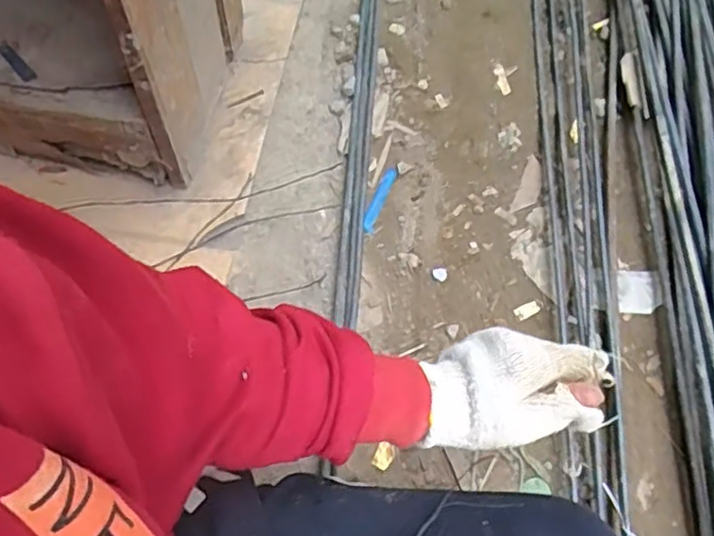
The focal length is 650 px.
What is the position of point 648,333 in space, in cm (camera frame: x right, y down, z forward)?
(32.1, 7.2, 70.8)

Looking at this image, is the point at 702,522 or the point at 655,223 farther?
the point at 655,223

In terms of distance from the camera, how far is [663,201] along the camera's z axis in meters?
0.789

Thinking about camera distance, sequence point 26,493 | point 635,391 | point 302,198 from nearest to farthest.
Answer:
point 26,493
point 635,391
point 302,198

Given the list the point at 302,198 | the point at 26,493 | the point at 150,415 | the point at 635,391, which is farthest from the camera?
the point at 302,198

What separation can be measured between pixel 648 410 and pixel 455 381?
1.120ft

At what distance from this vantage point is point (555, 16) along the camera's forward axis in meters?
0.929

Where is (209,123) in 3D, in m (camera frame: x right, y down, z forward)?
(-0.169, -0.166, 0.749)

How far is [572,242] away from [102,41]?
22.12 inches

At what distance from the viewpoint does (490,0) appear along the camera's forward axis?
0.942 meters

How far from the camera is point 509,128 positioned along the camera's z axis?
0.833 meters

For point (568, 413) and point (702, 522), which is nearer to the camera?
point (568, 413)

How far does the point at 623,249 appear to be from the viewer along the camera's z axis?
77.1cm

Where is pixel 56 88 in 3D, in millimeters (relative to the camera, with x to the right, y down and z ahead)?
(-306, -183, 668)

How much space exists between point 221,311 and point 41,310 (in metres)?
0.156

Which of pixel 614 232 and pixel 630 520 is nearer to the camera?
pixel 630 520

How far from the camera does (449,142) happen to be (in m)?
0.824

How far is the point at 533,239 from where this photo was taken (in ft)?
2.540

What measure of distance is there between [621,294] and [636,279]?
0.032 meters

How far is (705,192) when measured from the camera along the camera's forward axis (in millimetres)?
770

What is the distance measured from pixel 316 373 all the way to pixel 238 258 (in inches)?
13.16

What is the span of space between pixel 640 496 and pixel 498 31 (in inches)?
24.56

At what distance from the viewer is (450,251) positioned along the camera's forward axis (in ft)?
2.505
